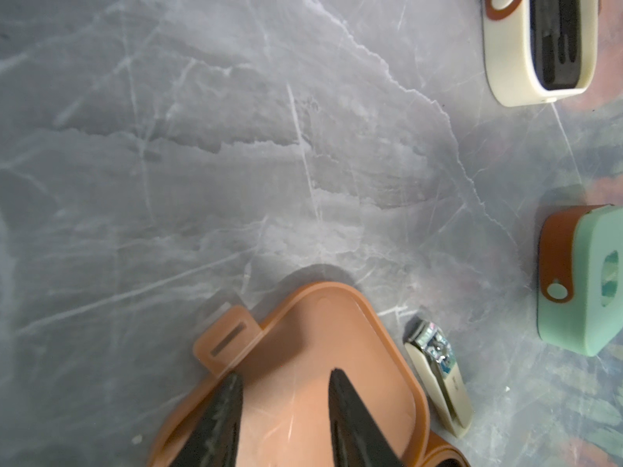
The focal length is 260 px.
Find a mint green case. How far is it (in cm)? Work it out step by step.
Location: (578, 325)
Edges: (577, 352), (592, 210)
Span in pixels = √((592 − 577)² + (352 − 210)²) = 143 px
Real span ≈ 10.1 cm
Distance from the camera = focal length × real span ÷ span in pixels = 260 × 10.1 ÷ 143 = 18.4 cm
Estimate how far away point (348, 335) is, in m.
0.115
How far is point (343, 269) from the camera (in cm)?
11.4
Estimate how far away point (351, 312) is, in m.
0.115
